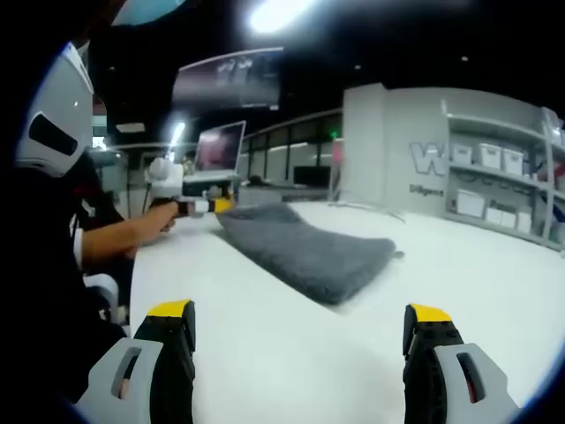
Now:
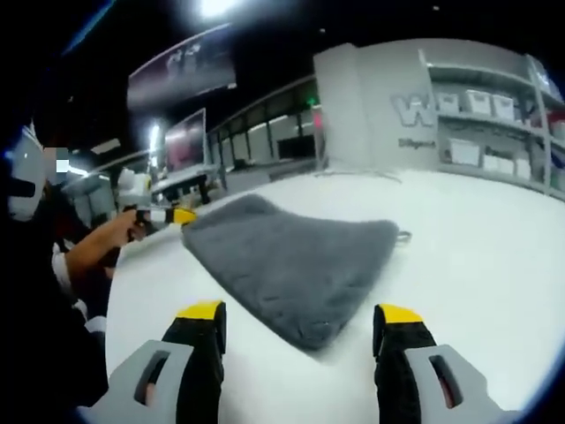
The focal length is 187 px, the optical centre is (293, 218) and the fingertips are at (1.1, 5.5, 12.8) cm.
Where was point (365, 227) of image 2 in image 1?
[370, 241]
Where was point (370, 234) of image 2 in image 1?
[373, 245]
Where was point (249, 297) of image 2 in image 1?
[287, 267]
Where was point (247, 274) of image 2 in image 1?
[282, 254]
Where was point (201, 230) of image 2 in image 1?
[239, 220]
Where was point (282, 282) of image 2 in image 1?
[308, 263]
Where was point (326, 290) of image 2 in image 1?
[340, 271]
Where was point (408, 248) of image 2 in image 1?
[401, 264]
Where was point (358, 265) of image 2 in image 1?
[365, 260]
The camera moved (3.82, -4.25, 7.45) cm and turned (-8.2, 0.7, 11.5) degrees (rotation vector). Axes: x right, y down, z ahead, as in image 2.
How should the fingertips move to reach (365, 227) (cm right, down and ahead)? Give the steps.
Match in image 1: (370, 241)
Lens distortion: small
Corrected for the turn = (370, 241) rotated by (8.2, -0.7, -11.5) degrees = (368, 199)
Shift in y = 199 - 227 = -28 px
Pixels from centre = 199 - 218 = -19 px
Depth = (focal length × move down - pixels from centre × move ahead) / shift = (187 × (-4.25) - (-19) × 7.45) / (-28) = (-794.75 - (-141.55)) / (-28) = -653.2 / (-28) = 23.3 cm
Right of the camera ≈ 9.5 cm
Down from the camera ≈ 1.1 cm
From the fingertips = (right, down, depth) - fingertips = (9.5, 1.1, 23.3) - (1.1, 5.5, 12.8) = (8.4, -4.4, 10.5) cm
Between the fingers? no
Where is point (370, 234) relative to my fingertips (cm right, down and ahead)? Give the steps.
Match in image 1: (373, 245)
Lens distortion: small
Corrected for the turn = (373, 245) rotated by (8.2, -0.7, -11.5) degrees = (371, 202)
Shift in y = 202 - 234 = -32 px
Pixels from centre = 202 - 218 = -16 px
Depth = (focal length × move down - pixels from centre × move ahead) / shift = (187 × (-4.25) - (-16) × 7.45) / (-32) = (-794.75 - (-119.2)) / (-32) = -675.55 / (-32) = 21.1 cm
Right of the camera ≈ 9.2 cm
Down from the camera ≈ 1.9 cm
From the fingertips = (right, down, depth) - fingertips = (9.2, 1.9, 21.1) - (1.1, 5.5, 12.8) = (8.1, -3.6, 8.3) cm
Between the fingers? no
